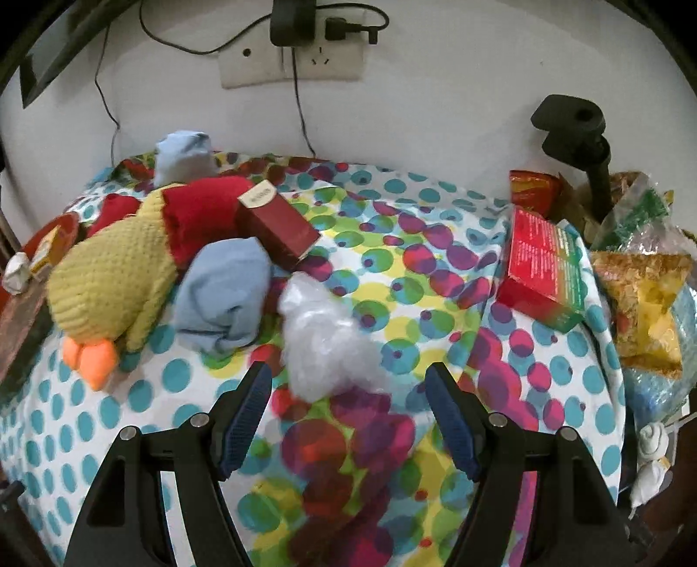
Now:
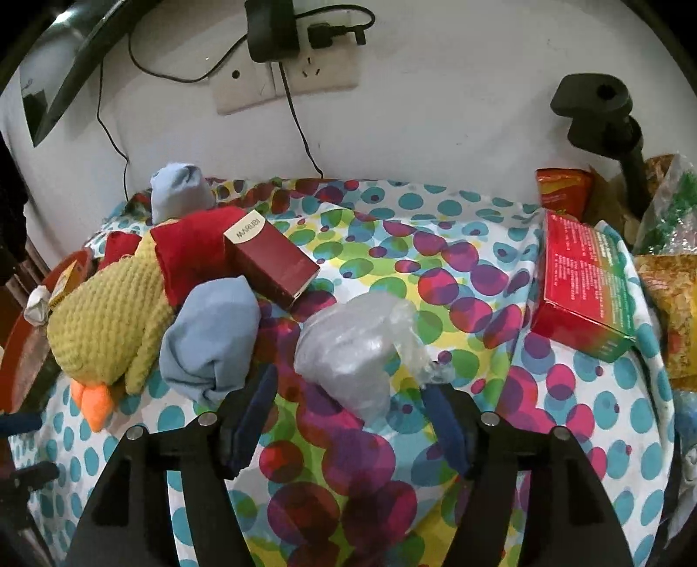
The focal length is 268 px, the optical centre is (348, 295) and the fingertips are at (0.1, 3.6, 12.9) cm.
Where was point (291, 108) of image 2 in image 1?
[295, 91]
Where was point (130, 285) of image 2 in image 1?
[138, 242]
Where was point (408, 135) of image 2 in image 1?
[400, 128]
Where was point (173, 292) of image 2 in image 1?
[184, 249]
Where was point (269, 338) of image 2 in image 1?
[274, 295]
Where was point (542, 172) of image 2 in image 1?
[515, 173]
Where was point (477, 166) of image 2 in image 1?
[459, 162]
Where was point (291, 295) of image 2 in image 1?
[297, 257]
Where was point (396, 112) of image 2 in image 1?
[392, 107]
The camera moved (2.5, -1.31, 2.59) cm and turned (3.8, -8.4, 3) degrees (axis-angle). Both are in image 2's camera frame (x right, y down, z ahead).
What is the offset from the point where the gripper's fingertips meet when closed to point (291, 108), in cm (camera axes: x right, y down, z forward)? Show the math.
Same point in image 1: (295, 91)
Lens distortion: too large to triangulate
Depth by eye ≈ 22.4 cm
Right of the camera ≈ -5.9 cm
Down from the camera ≈ -19.3 cm
Offset = (right, down, depth) - fingertips = (-5.9, -19.3, 22.4) - (0.1, 3.6, 12.9) = (-6.0, -22.9, 9.5) cm
Is that point where the fingertips would close? no
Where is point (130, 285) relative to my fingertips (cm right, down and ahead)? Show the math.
Same point in image 1: (138, 242)
Lens distortion: too large to triangulate
Depth by eye ≈ 14.4 cm
Right of the camera ≈ -15.5 cm
Down from the camera ≈ -0.7 cm
Offset = (right, down, depth) - fingertips = (-15.5, -0.7, 14.4) - (0.1, 3.6, 12.9) = (-15.6, -4.3, 1.5) cm
Is that point where the fingertips would close? no
